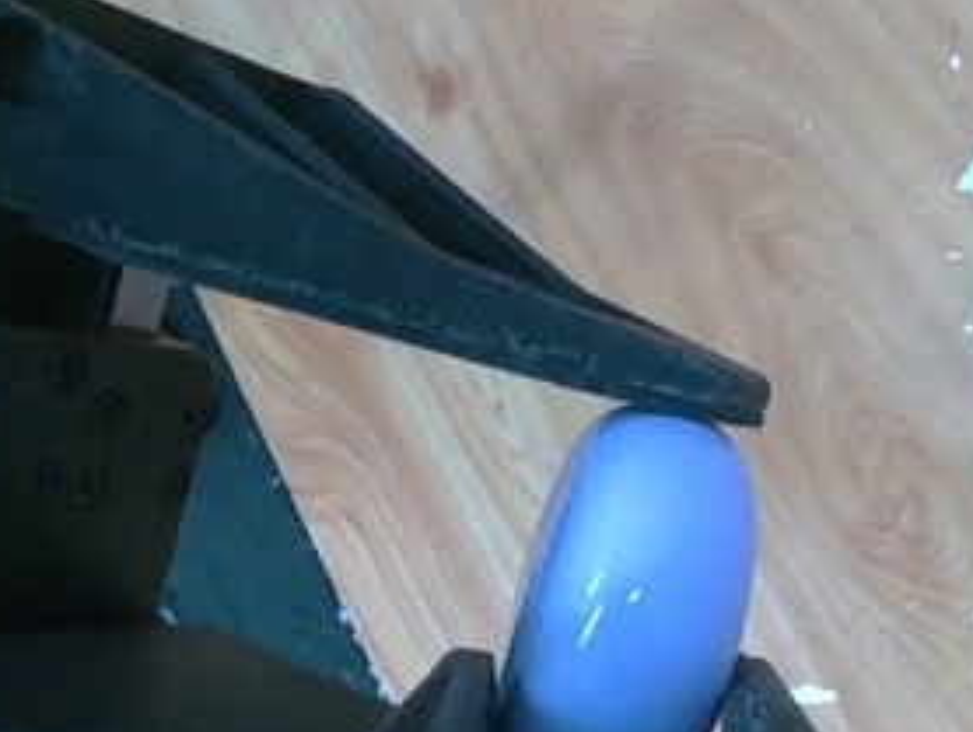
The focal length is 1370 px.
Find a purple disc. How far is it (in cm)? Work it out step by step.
Position in the image: (638, 558)
Edges: (516, 607), (738, 656)
Apparent size = √((738 - 516)² + (656 - 607)²) = 227 px
Actual size ≈ 2.3 cm
Distance from the camera = focal length · actual size / apparent size = 1370 · 2.3 / 227 = 13.9 cm
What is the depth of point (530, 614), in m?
0.136
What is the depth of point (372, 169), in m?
0.176
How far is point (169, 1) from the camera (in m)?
0.478
